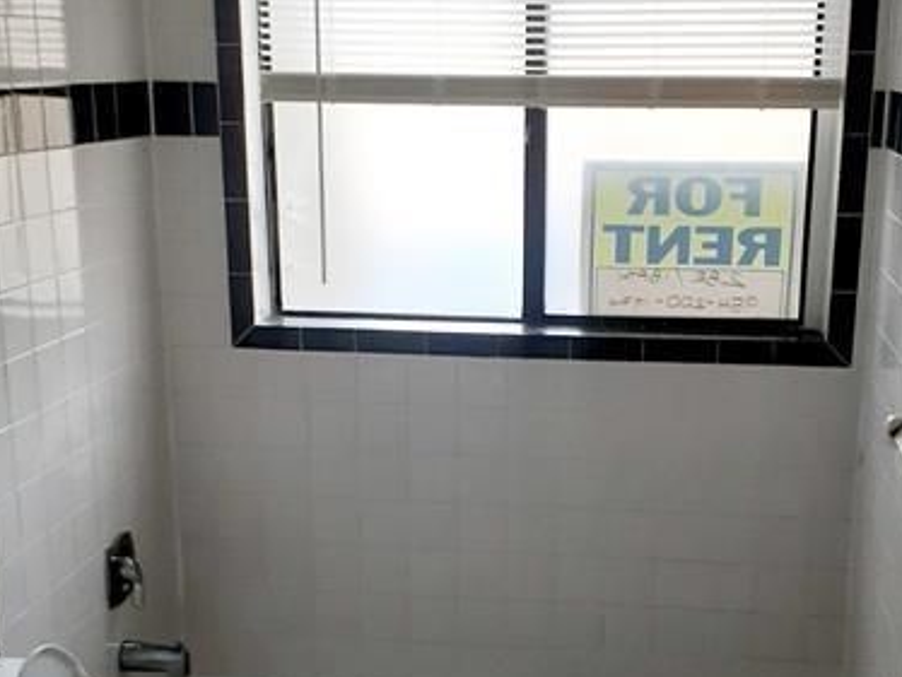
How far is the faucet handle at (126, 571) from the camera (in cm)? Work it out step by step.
Edge pixels: (122, 531), (125, 607)
Real span: about 15.3 cm
Span in pixels = sqrt((125 - 122)^2 + (607 - 531)^2) = 76 px
Focal length: about 1440 px
Depth = focal length * real span / span in pixels = 1440 * 15.3 / 76 = 289.9 cm
